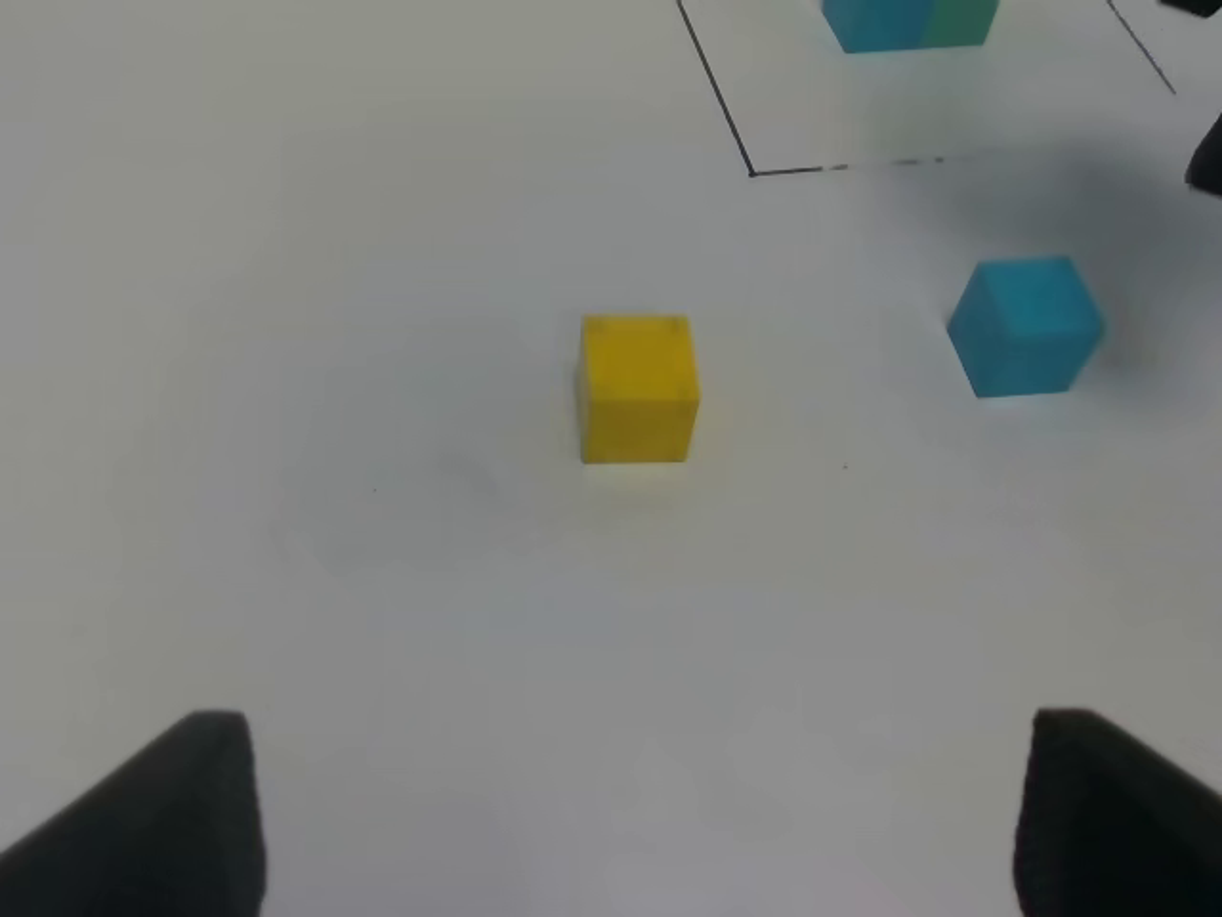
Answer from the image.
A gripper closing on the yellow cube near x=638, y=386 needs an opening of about 43 millimeters.
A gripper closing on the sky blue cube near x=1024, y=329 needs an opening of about 59 millimeters.
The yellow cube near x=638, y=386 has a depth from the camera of 412 millimeters.
